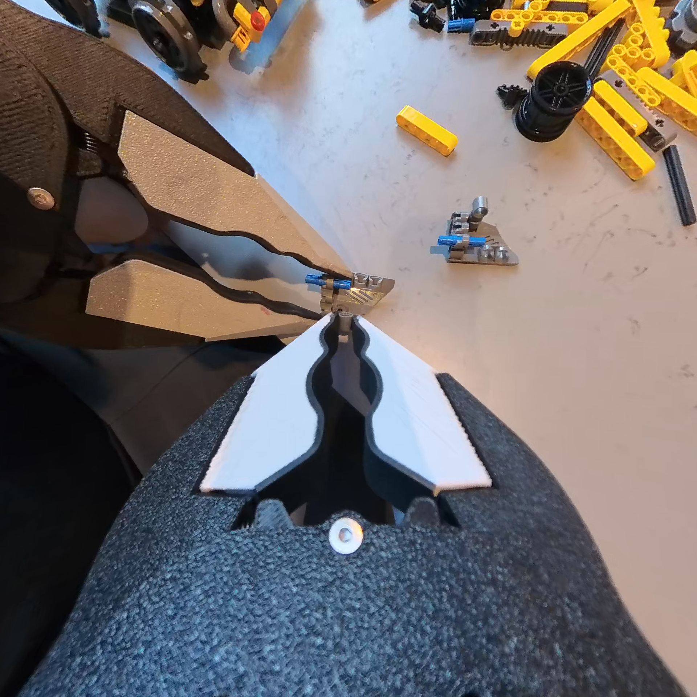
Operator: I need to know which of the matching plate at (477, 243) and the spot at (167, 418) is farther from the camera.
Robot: The spot at (167, 418).
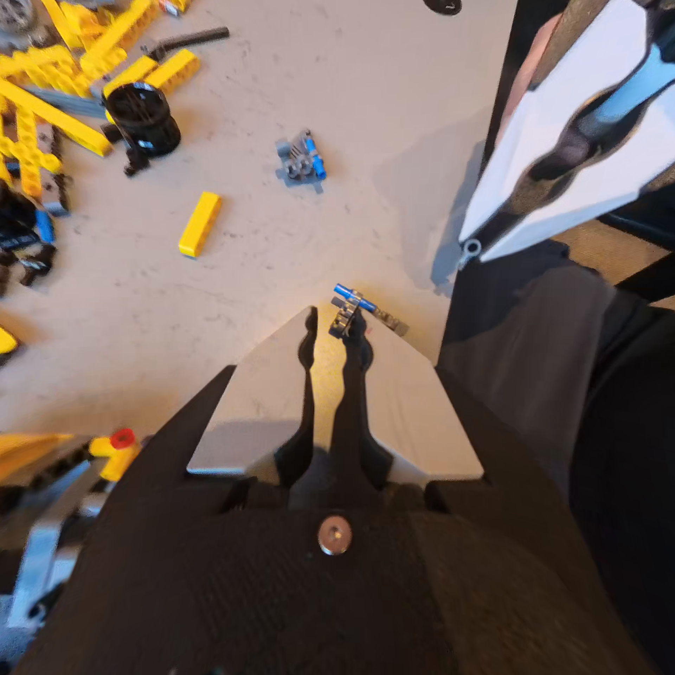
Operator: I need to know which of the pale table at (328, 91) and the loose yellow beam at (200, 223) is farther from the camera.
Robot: The pale table.
